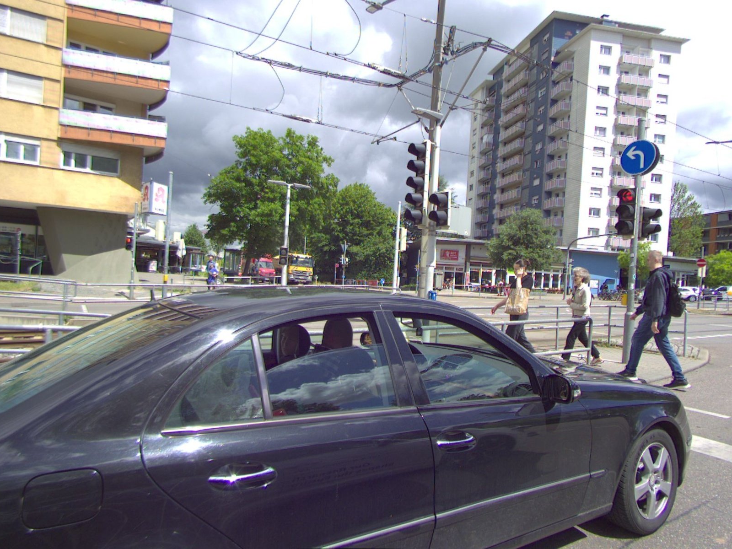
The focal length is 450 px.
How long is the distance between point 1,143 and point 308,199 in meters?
16.2

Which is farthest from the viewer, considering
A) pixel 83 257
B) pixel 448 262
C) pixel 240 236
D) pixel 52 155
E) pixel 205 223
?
pixel 448 262

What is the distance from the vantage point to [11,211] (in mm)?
23726

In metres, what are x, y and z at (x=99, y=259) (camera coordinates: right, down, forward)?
(-13.94, -0.75, 23.04)

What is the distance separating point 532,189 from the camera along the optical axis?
7320cm

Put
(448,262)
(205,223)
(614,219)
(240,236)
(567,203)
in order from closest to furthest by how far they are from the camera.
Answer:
(614,219) < (205,223) < (240,236) < (448,262) < (567,203)

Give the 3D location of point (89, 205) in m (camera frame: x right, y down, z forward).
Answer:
(-13.96, -3.34, 22.29)

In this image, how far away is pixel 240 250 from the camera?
1222 inches

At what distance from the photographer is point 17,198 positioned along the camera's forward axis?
20997 mm

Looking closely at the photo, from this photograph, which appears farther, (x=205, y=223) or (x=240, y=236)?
(x=240, y=236)

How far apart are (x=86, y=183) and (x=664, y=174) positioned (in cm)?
7392

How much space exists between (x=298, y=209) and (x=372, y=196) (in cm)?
3619

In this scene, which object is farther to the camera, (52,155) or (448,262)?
(448,262)

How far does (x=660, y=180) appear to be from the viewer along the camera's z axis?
221 feet

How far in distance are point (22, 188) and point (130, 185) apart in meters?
4.56

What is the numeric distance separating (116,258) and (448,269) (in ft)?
143

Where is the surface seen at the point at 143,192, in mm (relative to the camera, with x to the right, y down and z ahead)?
(-11328, -3988, 22599)

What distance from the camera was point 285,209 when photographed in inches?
1129

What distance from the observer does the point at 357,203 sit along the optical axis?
2552 inches

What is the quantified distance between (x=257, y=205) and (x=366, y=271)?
1260 inches

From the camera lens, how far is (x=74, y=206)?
895 inches

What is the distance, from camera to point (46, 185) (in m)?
21.1

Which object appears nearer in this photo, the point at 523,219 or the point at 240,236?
the point at 240,236
